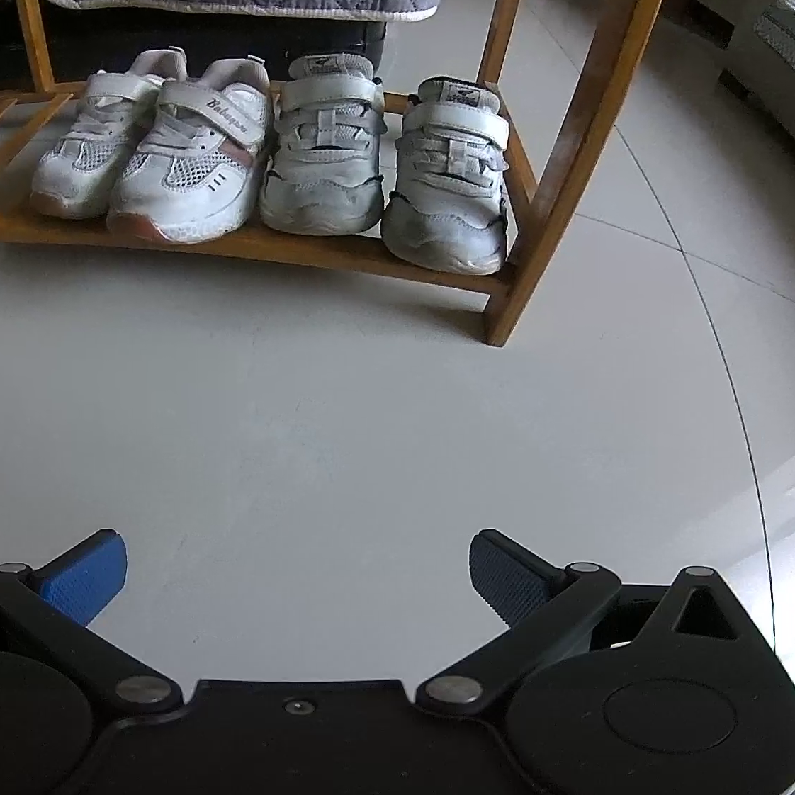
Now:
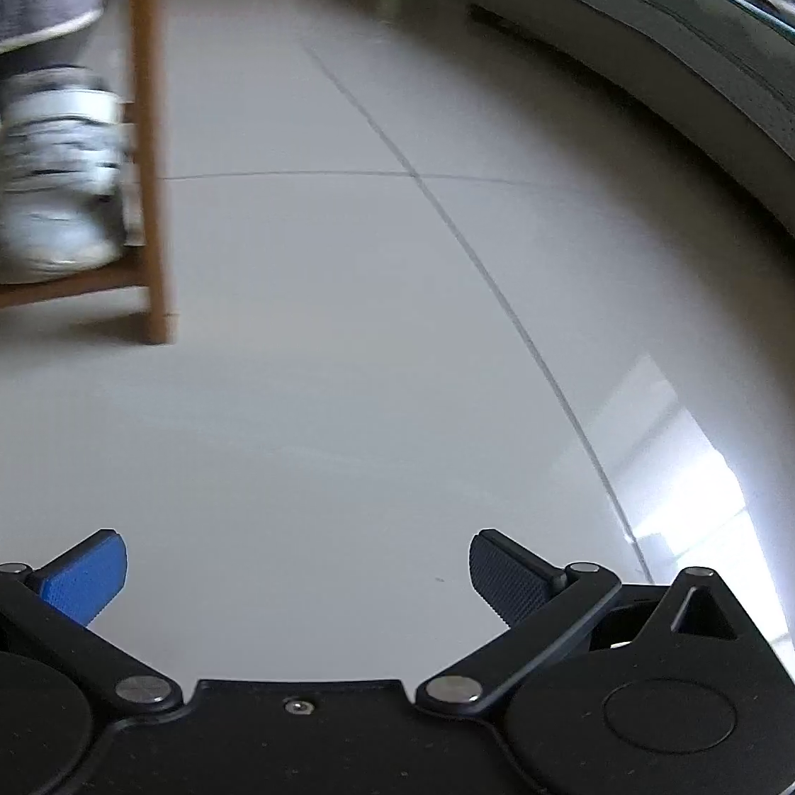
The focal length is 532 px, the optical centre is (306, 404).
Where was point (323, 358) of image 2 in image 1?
[610, 397]
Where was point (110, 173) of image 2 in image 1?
[500, 195]
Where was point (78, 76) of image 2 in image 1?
[492, 100]
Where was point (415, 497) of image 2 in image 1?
[651, 527]
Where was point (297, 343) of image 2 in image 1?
[593, 378]
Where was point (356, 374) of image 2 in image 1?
[630, 418]
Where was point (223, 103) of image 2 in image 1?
[526, 123]
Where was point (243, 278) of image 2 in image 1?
[556, 307]
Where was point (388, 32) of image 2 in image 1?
[657, 84]
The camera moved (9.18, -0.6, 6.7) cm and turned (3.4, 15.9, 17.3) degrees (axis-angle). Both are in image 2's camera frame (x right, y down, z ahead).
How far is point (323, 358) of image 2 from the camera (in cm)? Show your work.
Match in image 1: (610, 397)
Lens distortion: too large to triangulate
Estimated depth ≈ 28.1 cm
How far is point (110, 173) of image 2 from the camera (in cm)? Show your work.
Match in image 1: (500, 195)
Lens distortion: too large to triangulate
Estimated depth ≈ 22.1 cm
